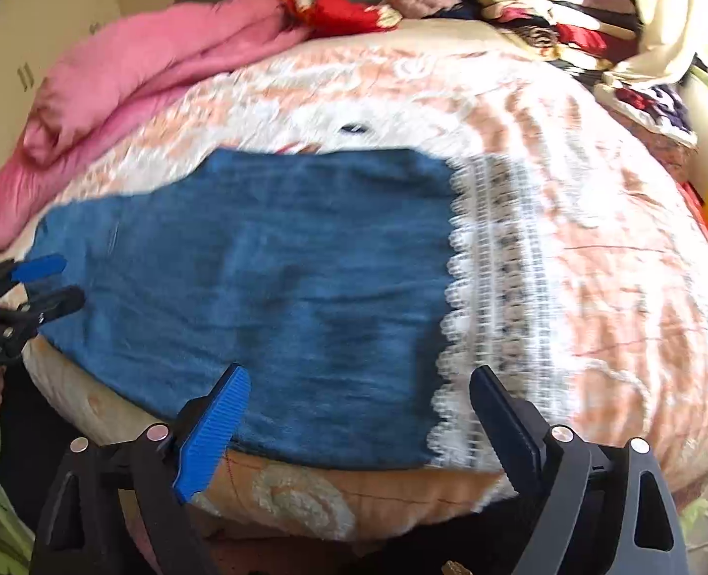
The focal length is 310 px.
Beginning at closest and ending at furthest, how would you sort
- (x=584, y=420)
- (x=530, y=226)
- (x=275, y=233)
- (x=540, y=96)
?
(x=584, y=420)
(x=530, y=226)
(x=275, y=233)
(x=540, y=96)

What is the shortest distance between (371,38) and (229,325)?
99.2cm

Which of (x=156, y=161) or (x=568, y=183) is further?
(x=156, y=161)

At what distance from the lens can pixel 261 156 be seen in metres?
0.255

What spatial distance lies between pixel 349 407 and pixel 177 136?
0.454 meters

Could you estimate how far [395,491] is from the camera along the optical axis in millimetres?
134

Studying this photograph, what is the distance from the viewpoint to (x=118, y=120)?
492 mm

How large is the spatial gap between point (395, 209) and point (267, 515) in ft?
0.730

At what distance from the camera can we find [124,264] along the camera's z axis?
0.709ft

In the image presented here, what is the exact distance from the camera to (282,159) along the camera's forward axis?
246 mm

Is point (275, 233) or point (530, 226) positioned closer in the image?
point (530, 226)

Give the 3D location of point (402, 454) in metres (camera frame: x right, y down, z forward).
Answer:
(0.022, 0.076, 0.125)

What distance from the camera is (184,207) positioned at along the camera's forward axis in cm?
23.6

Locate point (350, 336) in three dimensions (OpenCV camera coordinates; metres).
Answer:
(-0.002, 0.025, 0.157)

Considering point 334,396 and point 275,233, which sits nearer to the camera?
point 334,396

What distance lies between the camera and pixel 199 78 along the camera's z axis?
1.992 ft

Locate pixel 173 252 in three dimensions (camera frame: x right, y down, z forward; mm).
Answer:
(-141, -27, 212)

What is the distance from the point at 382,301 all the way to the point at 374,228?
0.055 metres

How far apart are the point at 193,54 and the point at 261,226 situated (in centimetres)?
73.1

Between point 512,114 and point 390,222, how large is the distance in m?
0.248

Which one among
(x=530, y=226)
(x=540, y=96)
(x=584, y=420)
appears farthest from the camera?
(x=540, y=96)

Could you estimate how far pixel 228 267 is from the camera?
195mm

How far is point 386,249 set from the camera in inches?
7.23
